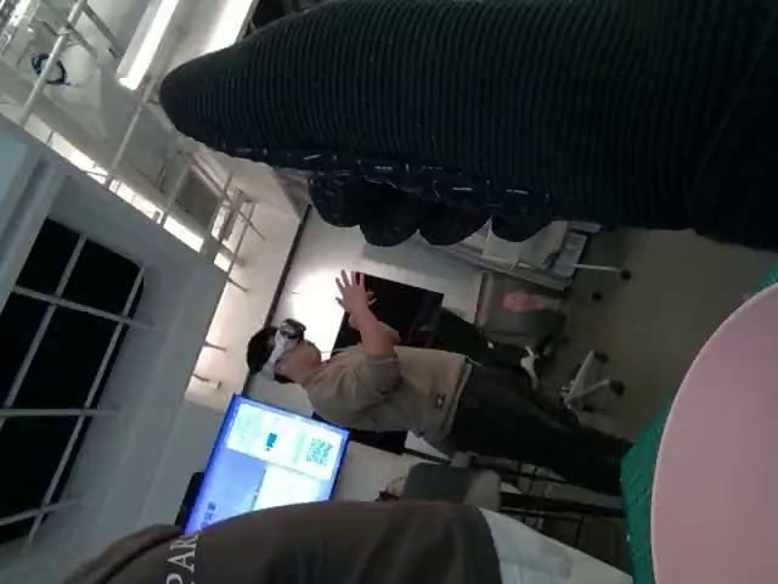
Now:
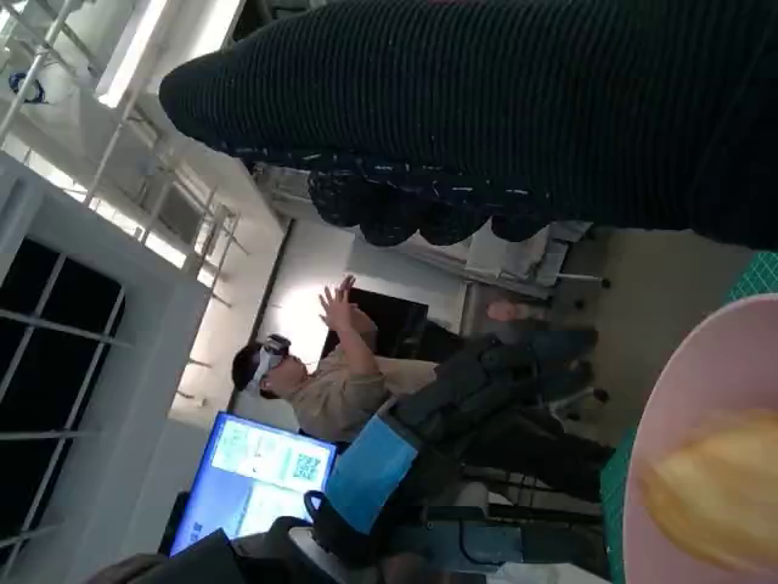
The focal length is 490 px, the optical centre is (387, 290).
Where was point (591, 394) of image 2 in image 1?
[607, 386]
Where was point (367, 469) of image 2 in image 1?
moved
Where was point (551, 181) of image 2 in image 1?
on the gripper
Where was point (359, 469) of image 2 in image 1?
moved
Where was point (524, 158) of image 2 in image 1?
on the gripper
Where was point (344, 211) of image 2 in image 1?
on the gripper
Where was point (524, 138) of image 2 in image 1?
on the gripper
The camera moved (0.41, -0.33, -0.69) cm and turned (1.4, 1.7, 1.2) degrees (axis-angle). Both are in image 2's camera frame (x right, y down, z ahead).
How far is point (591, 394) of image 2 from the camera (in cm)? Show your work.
In image 1: (607, 386)
Lens distortion: small
Without the rotation = (607, 386) rotated by (-1.4, -1.7, -1.2) degrees = (593, 393)
Shift in x = 593 - 591 = 2 px, too small to triangulate
Depth by eye ~ 175.4 cm
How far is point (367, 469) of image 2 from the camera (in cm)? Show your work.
In image 1: it moved, so can't triangulate
Depth by eye ~ 23.4 cm
